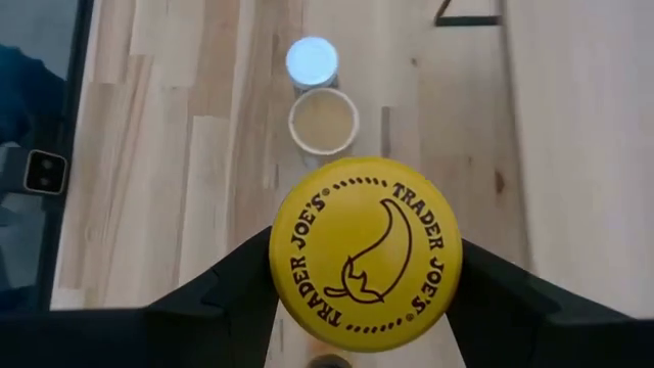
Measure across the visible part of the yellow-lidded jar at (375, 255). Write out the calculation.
Actual size ~ 4.8 cm
Endpoints: (269, 255), (462, 255)
Size in pixels = 462 - 269 = 193 px
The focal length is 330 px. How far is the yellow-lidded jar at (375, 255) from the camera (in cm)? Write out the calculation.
Depth = focal length * actual size / size in pixels = 330 * 4.8 / 193 = 8.2 cm
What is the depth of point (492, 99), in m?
0.391
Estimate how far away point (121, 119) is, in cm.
39.2
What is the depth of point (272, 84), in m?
0.396
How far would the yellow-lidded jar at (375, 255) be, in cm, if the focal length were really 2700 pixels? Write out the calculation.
Depth = focal length * actual size / size in pixels = 2700 * 4.8 / 193 = 67.2 cm
